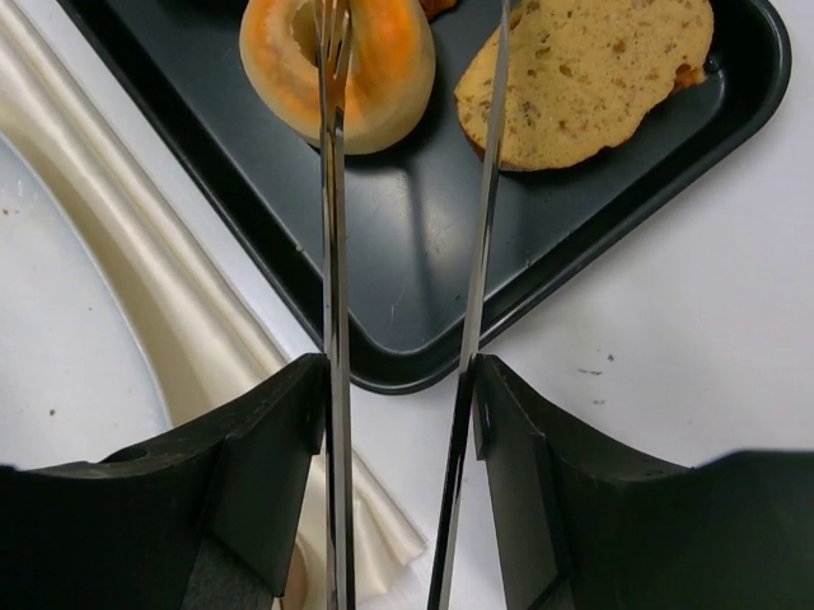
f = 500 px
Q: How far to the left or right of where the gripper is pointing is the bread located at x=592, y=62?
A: 7.9 cm to the right, roughly.
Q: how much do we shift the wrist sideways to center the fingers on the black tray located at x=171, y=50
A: Looks like 13.3 cm to the left.
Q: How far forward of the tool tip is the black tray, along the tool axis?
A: It's 20.1 cm.
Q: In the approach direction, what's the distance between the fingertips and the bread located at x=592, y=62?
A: 13.3 cm.
